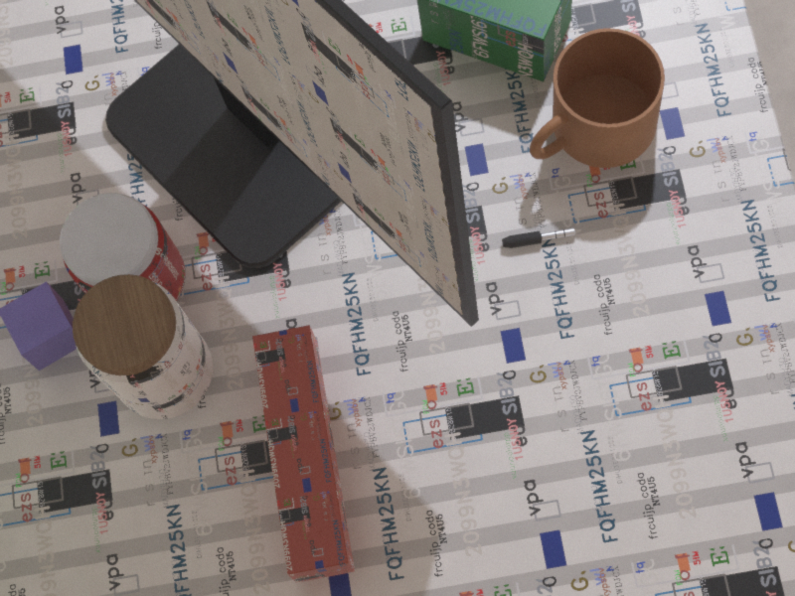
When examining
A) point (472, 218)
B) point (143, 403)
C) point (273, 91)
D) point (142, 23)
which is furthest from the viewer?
point (142, 23)

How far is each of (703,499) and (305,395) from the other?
13.03 inches

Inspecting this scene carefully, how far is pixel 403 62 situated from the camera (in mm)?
799

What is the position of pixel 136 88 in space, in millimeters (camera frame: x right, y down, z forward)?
(-237, -190, 1358)

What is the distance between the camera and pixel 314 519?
1.180 m

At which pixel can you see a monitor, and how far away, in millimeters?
(318, 115), 1025 millimeters

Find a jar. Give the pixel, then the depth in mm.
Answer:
(119,243), 1206 mm

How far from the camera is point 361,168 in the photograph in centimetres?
104.0

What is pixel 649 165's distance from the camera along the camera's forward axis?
1300mm

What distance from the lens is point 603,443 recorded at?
1.225m

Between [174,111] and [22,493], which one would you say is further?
[174,111]

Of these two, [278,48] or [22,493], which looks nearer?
[278,48]

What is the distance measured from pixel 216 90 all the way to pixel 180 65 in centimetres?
4.4

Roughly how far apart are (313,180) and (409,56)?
150 mm

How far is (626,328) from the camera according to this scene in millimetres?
1255

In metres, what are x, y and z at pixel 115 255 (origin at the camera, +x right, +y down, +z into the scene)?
(-0.227, -0.034, 1.203)

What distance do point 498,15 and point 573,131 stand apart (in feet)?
0.391

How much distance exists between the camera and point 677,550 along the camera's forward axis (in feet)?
3.908

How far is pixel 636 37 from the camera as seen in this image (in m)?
1.250
